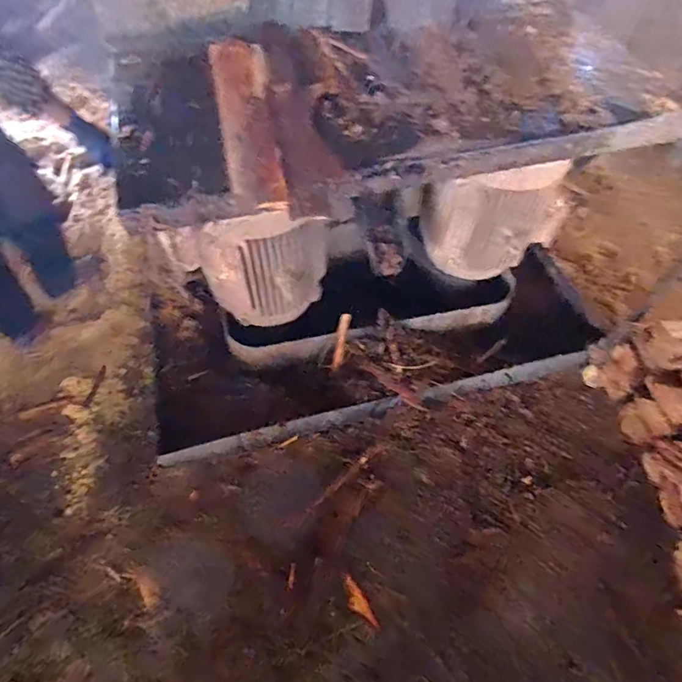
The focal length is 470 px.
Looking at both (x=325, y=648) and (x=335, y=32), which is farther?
(x=325, y=648)

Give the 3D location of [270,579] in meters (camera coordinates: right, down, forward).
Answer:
(-0.191, 0.644, 1.272)

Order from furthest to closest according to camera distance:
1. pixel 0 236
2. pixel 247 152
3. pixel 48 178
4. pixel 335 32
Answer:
pixel 48 178, pixel 0 236, pixel 335 32, pixel 247 152

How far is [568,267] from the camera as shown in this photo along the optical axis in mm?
1777

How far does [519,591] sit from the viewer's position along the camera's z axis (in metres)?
1.262

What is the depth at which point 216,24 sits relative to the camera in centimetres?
106.1

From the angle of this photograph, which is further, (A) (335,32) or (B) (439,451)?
(B) (439,451)

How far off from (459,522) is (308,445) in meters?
0.489

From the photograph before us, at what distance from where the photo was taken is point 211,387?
150.5 centimetres

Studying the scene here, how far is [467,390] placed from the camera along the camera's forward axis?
1.480 metres

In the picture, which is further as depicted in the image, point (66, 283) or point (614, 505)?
point (66, 283)

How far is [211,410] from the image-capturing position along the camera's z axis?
1.504 meters

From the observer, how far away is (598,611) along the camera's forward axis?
126.1 centimetres

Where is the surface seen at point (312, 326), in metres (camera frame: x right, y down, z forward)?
(-0.089, -0.047, 1.467)

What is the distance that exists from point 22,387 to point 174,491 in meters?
0.620

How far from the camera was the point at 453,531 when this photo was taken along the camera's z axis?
1.348 metres

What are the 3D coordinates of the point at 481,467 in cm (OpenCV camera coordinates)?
(42.3, 38.1, 141.9)

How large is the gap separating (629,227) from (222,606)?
6.528 feet

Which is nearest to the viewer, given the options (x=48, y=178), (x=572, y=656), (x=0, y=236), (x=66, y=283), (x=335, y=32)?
(x=335, y=32)

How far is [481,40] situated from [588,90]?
10.36 inches

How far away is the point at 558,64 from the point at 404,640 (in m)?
1.409

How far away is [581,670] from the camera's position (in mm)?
1148

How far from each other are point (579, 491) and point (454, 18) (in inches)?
53.03
